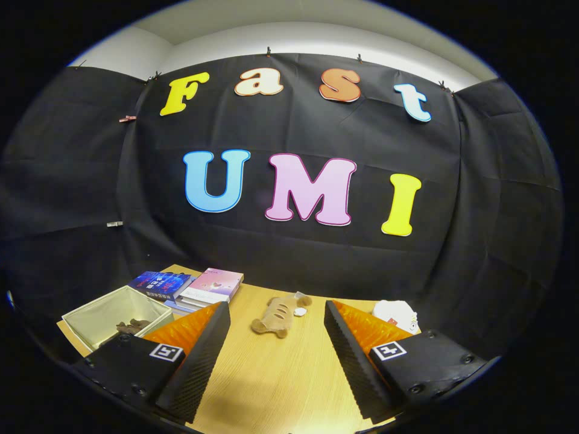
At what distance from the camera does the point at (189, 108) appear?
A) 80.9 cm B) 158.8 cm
A) 80.9 cm
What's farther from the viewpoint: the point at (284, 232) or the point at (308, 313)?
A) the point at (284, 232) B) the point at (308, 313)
A) the point at (284, 232)
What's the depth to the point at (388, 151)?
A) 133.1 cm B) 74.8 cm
B) 74.8 cm
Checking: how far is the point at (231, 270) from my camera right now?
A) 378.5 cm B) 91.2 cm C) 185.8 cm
B) 91.2 cm
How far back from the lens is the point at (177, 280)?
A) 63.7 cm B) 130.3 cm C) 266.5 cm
A) 63.7 cm
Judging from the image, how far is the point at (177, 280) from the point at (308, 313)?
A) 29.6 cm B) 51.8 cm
B) 51.8 cm
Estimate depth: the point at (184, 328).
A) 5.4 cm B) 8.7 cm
B) 8.7 cm
